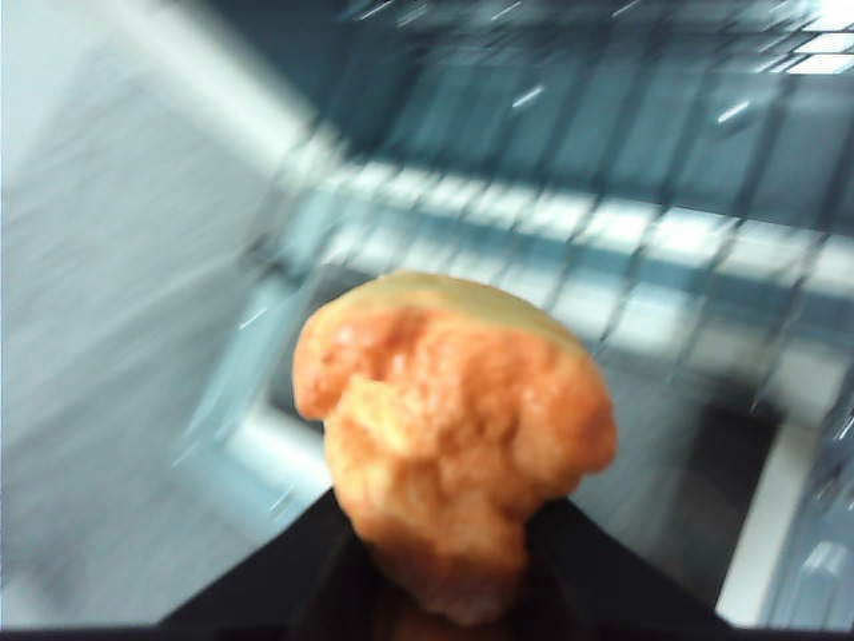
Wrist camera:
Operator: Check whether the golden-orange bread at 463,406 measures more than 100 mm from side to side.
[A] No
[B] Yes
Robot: [A]
